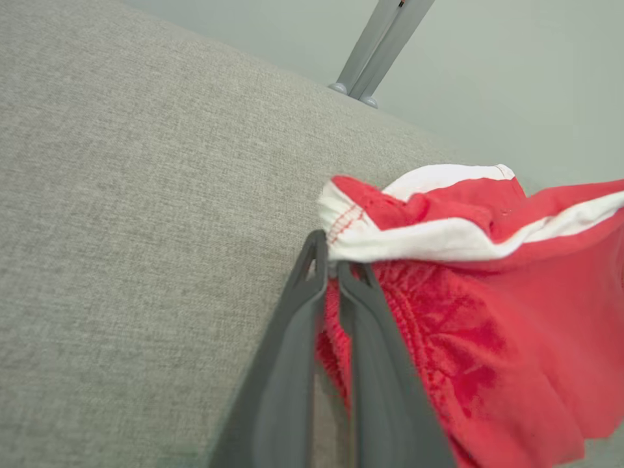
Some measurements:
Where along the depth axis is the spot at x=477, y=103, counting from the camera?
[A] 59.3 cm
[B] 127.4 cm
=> [A] 59.3 cm
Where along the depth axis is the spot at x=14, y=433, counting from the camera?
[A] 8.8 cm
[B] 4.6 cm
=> [A] 8.8 cm
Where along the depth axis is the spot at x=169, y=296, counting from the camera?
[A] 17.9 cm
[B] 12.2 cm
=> [B] 12.2 cm
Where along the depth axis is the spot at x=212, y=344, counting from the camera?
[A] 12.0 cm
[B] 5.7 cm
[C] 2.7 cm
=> [A] 12.0 cm
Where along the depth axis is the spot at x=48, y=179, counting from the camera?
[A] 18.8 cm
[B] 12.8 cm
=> [B] 12.8 cm
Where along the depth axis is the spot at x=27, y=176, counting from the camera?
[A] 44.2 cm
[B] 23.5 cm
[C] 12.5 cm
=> [C] 12.5 cm
